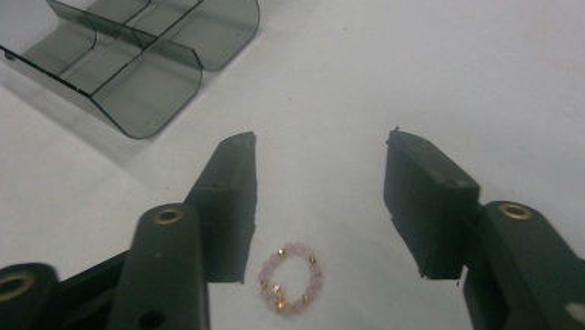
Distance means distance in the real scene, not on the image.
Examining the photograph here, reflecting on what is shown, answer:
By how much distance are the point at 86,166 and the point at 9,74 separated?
146 mm

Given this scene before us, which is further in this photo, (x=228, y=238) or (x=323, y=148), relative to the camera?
(x=323, y=148)

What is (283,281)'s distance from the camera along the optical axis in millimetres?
136

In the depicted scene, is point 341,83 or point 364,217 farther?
point 341,83

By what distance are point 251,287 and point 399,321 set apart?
0.059 metres

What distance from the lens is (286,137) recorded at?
0.177 m

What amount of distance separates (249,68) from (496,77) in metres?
0.142

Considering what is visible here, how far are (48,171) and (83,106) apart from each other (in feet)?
0.175

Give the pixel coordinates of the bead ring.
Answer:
(292, 280)

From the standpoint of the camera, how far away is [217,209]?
75mm

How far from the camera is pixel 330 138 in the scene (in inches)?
6.73

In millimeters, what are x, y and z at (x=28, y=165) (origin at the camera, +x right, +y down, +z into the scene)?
(-160, 0, 203)

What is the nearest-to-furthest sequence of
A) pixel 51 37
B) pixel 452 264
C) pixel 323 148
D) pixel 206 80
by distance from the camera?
pixel 452 264, pixel 323 148, pixel 206 80, pixel 51 37

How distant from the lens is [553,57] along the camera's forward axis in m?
0.173

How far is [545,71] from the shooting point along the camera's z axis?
0.554 feet

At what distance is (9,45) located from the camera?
266 millimetres

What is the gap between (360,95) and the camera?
0.184 metres

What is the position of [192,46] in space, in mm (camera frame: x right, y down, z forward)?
(-57, -68, 191)
